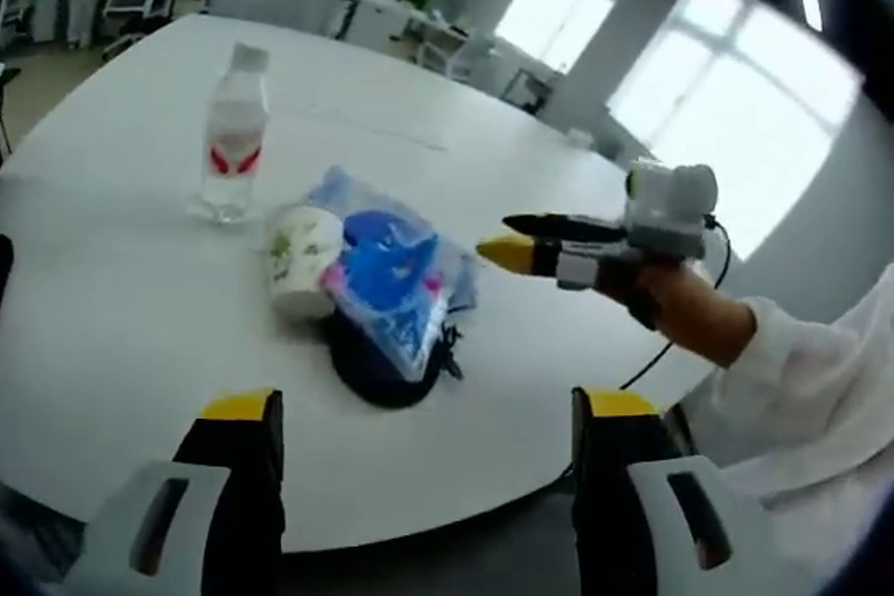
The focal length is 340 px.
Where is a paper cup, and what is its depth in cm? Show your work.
Location: (307, 235)
Opposite edges: (304, 206), (304, 318)
Span in the image = 318 - 206 = 112 px
Physical span: about 9.2 cm
Distance = focal length * physical span / span in the image = 340 * 9.2 / 112 = 27.9 cm
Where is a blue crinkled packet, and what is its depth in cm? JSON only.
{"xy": [403, 275], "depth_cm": 30.2}
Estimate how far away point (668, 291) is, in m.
0.21
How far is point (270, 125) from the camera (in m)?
0.45
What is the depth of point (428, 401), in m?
0.28
